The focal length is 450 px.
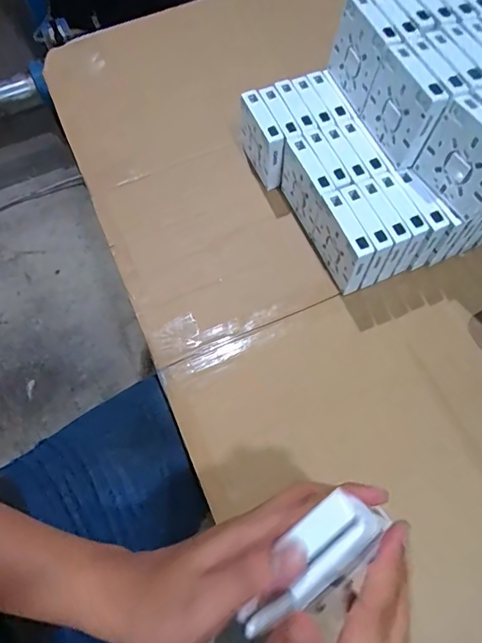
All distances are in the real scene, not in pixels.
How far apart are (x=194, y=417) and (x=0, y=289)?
46.39 inches

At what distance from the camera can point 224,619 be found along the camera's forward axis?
9.33 inches

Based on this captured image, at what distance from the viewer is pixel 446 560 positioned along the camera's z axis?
43.6 cm

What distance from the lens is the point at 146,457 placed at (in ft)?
1.530

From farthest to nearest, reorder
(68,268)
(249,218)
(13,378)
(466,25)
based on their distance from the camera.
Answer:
(68,268), (13,378), (249,218), (466,25)

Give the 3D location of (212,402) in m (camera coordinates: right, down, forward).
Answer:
(-0.031, 0.088, 0.491)

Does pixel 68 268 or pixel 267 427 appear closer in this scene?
pixel 267 427

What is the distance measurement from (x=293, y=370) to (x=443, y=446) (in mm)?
170

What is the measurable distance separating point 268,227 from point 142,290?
0.179m

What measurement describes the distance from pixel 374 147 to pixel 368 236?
0.390 feet

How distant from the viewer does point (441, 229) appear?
46.9 centimetres

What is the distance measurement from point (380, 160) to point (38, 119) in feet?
4.691

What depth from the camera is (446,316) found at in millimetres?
513

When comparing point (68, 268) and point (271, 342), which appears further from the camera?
point (68, 268)

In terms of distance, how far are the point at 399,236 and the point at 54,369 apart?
43.08 inches

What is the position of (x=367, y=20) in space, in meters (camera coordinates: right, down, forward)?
(0.130, -0.311, 0.467)

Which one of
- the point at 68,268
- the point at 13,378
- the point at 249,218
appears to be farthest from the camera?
the point at 68,268

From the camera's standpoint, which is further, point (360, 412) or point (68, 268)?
point (68, 268)

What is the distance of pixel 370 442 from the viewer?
18.61 inches

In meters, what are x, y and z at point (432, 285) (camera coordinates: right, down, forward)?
(0.225, -0.042, 0.531)

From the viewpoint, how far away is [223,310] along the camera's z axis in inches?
21.52

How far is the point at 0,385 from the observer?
1264 mm

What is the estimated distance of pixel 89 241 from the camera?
145.5 centimetres
